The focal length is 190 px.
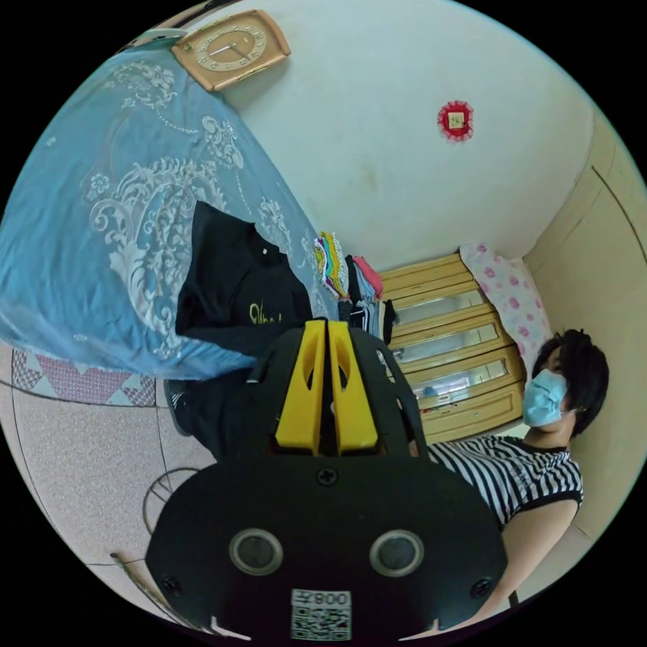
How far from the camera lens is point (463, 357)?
1429 mm

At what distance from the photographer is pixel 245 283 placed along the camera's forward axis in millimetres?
440

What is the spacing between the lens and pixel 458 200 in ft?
3.45

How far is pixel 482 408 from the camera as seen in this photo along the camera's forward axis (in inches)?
49.43

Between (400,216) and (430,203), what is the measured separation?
246 mm

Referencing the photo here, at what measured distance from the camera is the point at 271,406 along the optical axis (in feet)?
0.23

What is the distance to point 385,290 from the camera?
6.036 feet

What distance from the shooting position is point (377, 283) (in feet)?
4.66

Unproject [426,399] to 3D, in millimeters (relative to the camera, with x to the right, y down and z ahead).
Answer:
(891, 654, 1466)

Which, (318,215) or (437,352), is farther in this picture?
(437,352)

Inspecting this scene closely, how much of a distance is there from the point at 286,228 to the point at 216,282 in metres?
0.56

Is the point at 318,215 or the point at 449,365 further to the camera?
the point at 449,365

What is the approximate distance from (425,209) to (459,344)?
3.815 feet

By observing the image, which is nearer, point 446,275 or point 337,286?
point 337,286

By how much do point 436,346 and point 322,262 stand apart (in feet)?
4.04

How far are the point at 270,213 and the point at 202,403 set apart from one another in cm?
67.4

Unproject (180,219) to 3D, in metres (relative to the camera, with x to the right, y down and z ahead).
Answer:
(-0.268, -0.196, 0.278)

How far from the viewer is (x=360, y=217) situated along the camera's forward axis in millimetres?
1232

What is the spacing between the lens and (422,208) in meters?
1.16

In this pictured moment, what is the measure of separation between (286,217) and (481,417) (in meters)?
2.07

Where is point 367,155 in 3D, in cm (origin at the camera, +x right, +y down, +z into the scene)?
(22.7, -88.9, 79.2)
